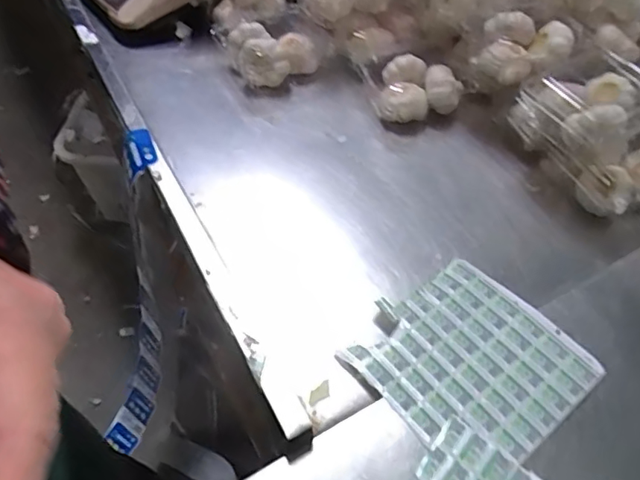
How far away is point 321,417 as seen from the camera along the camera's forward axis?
443 mm

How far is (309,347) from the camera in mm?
464

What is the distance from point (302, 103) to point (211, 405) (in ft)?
2.590

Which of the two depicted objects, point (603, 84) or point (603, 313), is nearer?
point (603, 313)

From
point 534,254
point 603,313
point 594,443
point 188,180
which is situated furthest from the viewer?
point 188,180

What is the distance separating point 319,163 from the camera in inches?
24.64

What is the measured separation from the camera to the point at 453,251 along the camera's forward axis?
548 mm

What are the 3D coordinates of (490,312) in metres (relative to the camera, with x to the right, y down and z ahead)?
(0.161, 0.069, 0.489)

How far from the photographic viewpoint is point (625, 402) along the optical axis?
0.439m

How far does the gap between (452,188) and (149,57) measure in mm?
455

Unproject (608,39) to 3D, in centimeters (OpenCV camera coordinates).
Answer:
(34.1, -23.8, 60.1)

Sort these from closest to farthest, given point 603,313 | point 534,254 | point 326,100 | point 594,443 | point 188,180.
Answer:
point 594,443
point 603,313
point 534,254
point 188,180
point 326,100

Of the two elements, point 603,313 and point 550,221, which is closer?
point 603,313

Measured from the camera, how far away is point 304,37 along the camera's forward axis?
0.724m

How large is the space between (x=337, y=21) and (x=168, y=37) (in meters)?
0.253

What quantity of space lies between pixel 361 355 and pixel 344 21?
455mm

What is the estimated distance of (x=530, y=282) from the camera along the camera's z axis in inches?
20.59

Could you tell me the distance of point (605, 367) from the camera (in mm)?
455

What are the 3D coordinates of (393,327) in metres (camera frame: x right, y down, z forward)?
(0.068, 0.081, 0.483)

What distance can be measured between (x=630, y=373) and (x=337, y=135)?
41.4 cm

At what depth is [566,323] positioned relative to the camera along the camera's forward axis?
47.9 centimetres

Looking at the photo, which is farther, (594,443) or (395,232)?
(395,232)

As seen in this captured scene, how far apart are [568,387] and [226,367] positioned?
535 mm
